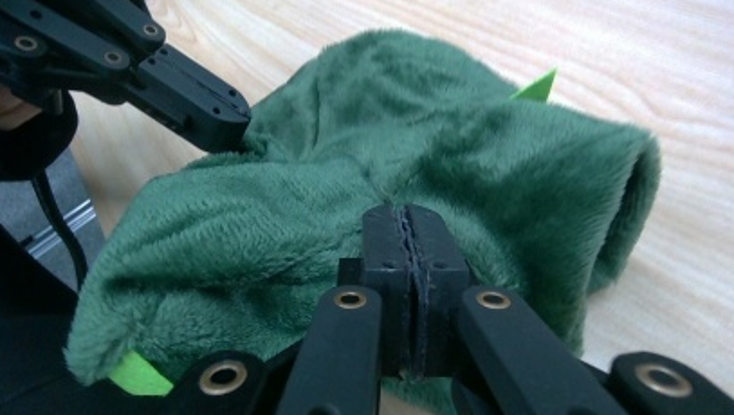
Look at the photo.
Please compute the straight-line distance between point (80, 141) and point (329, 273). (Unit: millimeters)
293 millimeters.

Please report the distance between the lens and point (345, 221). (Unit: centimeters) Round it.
11 centimeters.

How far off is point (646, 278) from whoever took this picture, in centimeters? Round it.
15 centimeters.

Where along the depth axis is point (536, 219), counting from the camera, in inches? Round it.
4 inches.

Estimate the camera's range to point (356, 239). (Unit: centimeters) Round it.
11 centimeters.

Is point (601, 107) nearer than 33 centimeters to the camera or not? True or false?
True.

